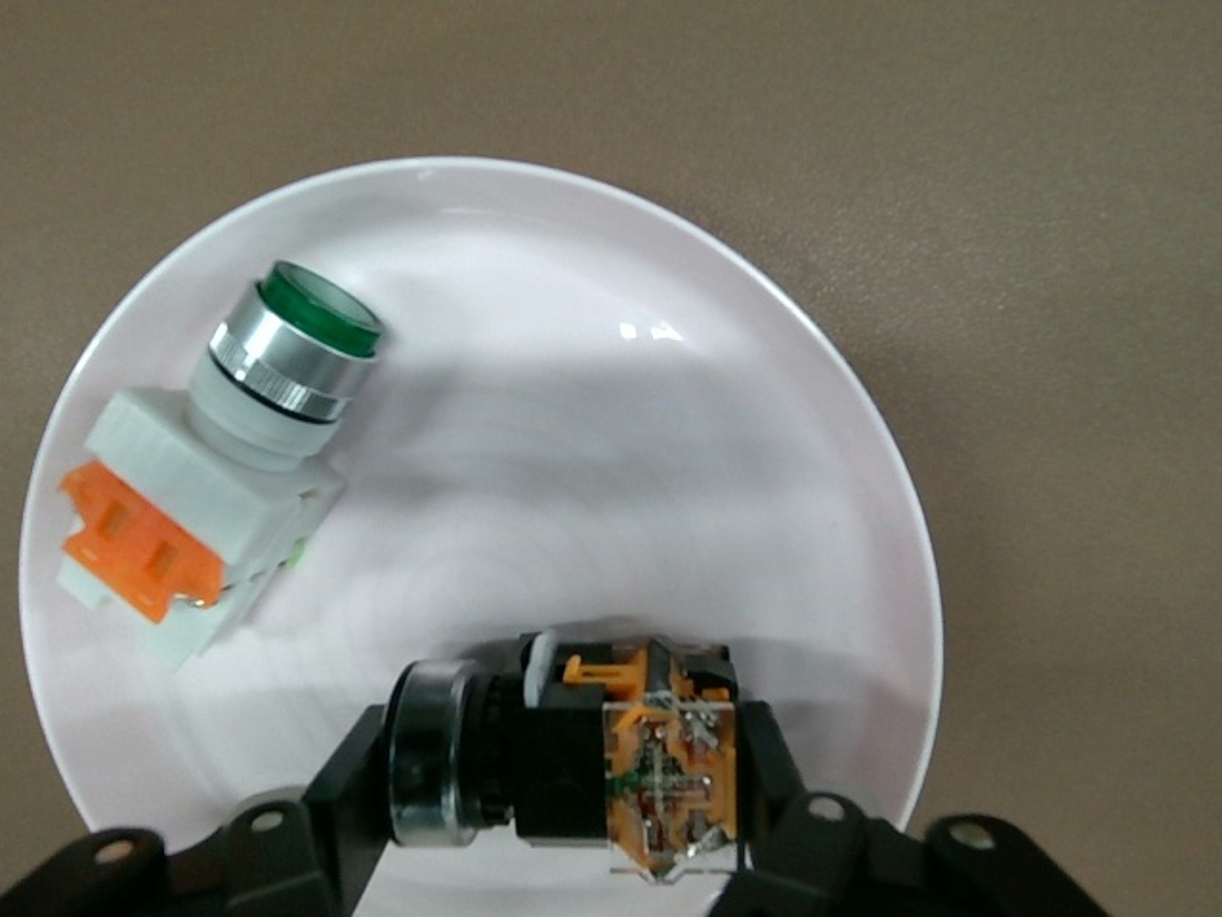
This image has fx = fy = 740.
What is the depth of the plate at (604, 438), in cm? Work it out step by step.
Physical span ≈ 17.3 cm
Edge pixels: (27, 512), (909, 482)
Apparent span = √((909 − 27)² + (512 − 482)²) = 883 px
Distance = focal length × physical span ÷ apparent span = 740 × 17.3 ÷ 883 = 14.5 cm
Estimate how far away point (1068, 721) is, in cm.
15.0
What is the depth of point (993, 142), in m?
0.137
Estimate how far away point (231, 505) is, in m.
0.134
